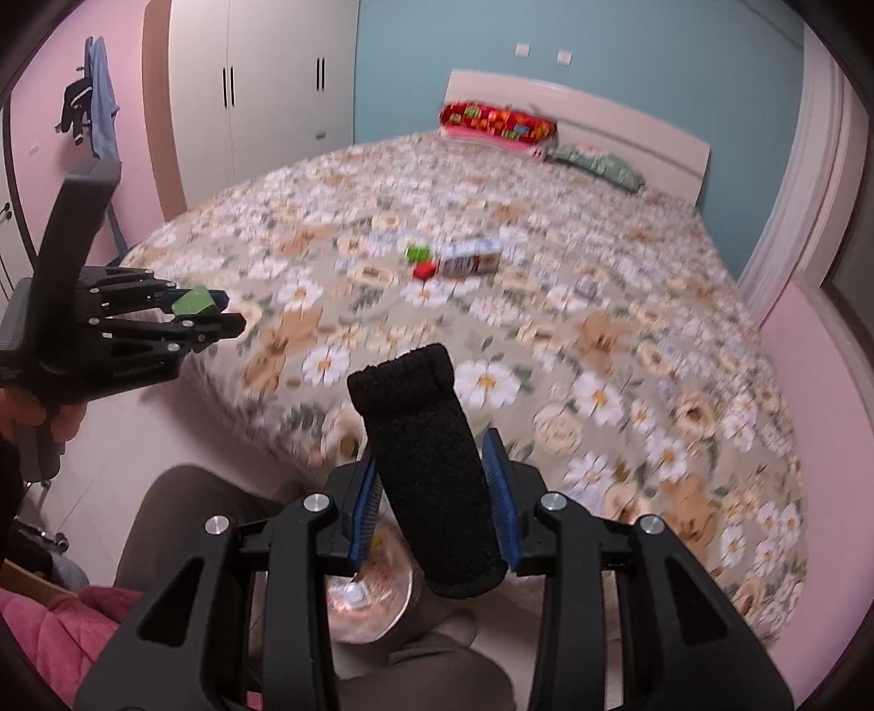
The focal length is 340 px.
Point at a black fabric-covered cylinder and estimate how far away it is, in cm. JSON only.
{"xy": [432, 482], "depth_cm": 9.5}
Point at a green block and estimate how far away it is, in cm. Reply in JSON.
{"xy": [193, 302], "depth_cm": 17.9}
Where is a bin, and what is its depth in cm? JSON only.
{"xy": [372, 596], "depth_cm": 61.9}
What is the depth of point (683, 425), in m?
0.389
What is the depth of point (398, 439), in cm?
9.6
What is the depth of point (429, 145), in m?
1.523
